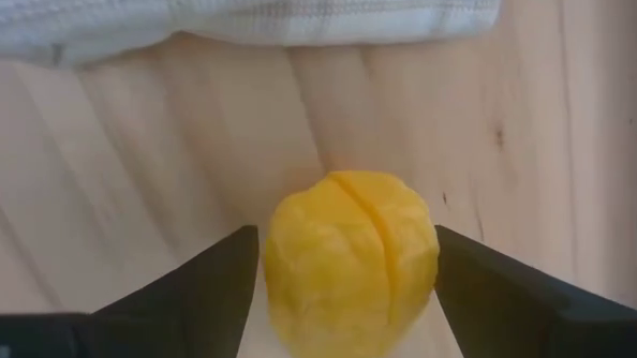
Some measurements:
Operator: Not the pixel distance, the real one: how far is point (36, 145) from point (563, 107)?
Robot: Approx. 0.176 m.
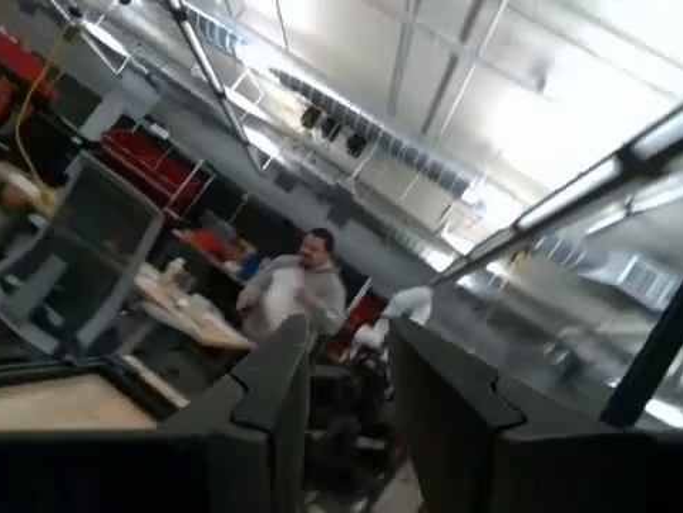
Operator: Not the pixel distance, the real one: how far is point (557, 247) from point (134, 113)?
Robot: Approx. 4.465 m.
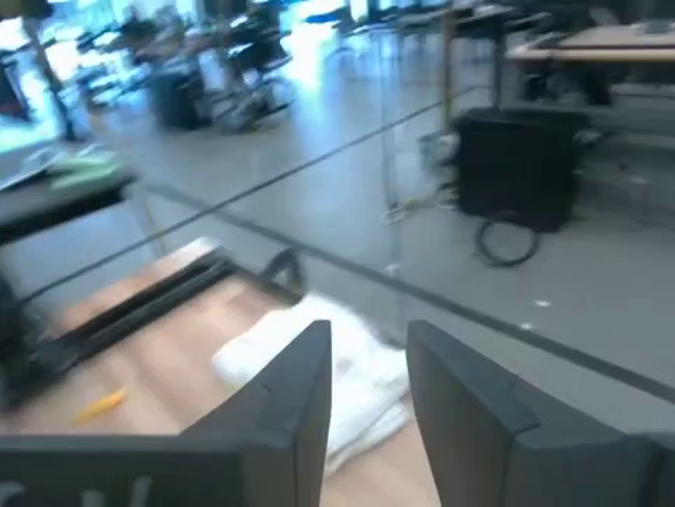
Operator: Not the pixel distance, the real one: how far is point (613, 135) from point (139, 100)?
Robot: Approx. 4.924 m.
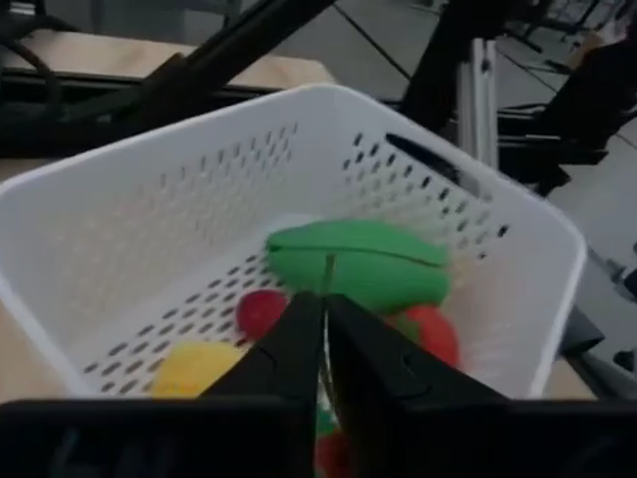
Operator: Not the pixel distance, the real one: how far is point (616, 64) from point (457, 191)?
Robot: Approx. 0.345 m.
